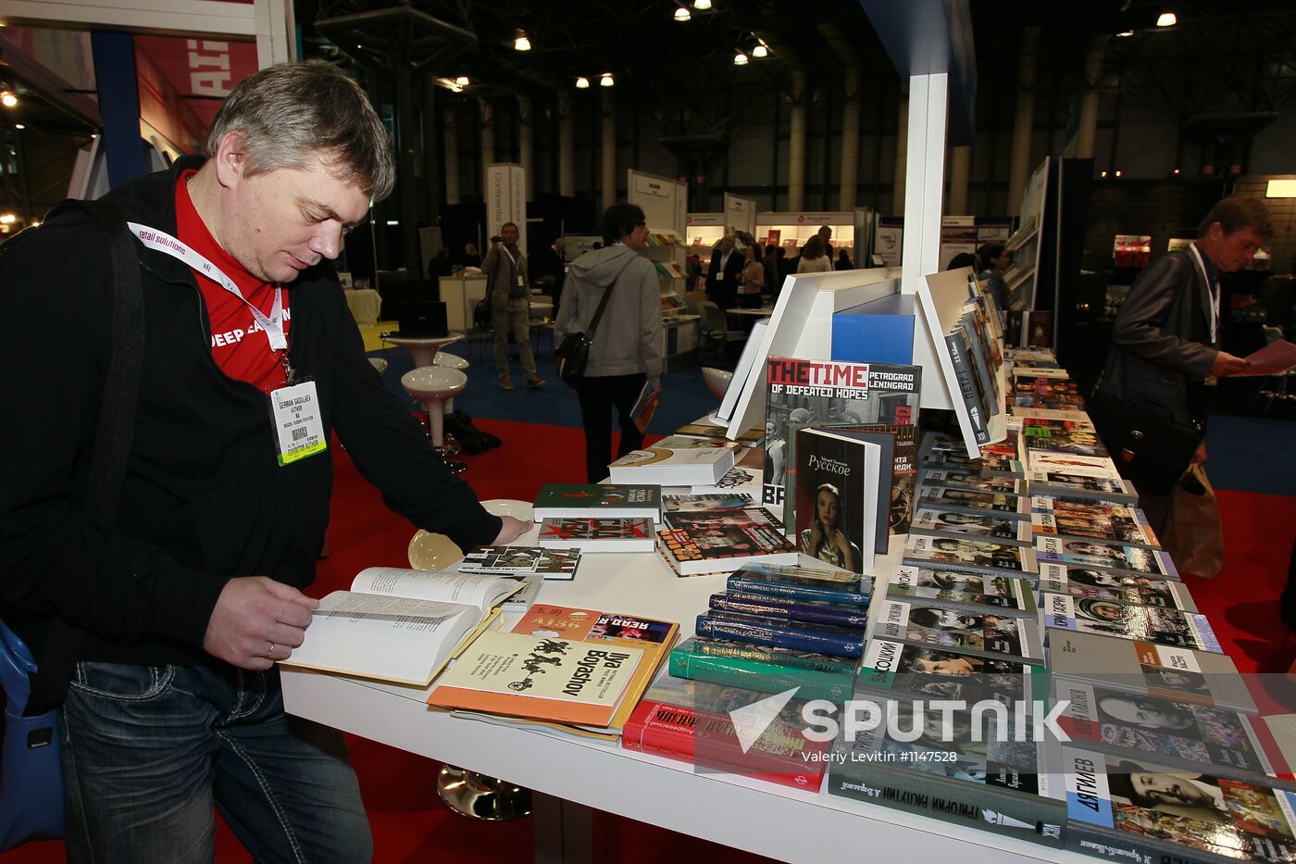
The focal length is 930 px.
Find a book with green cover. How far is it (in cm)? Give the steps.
Location: (598, 501)
Edges: (535, 501), (660, 501)
Span in the image = 660 - 535 = 125 px
Physical span ≈ 23.1 cm
Depth = focal length · physical span / span in the image = 930 · 23.1 / 125 = 171.9 cm
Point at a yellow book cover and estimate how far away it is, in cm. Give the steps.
Location: (540, 679)
Edges: (438, 679), (632, 676)
Span in the image = √((632 - 438)² + (679 - 676)²) = 194 px
Physical span ≈ 23.7 cm
Depth = focal length · physical span / span in the image = 930 · 23.7 / 194 = 113.6 cm
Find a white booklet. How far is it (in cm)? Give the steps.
Location: (401, 621)
Edges: (281, 660), (520, 588)
Span in the image = √((520 - 281)² + (660 - 588)²) = 250 px
Physical span ≈ 31.9 cm
Depth = focal length · physical span / span in the image = 930 · 31.9 / 250 = 118.7 cm
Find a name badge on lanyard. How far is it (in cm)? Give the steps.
Location: (287, 398)
Edges: (136, 222), (323, 450)
Span in the image = √((323 - 136)² + (450 - 222)²) = 295 px
Physical span ≈ 40.1 cm
Depth = focal length · physical span / span in the image = 930 · 40.1 / 295 = 126.4 cm
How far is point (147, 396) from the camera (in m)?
1.120
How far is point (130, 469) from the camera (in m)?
1.135
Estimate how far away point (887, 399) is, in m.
1.706
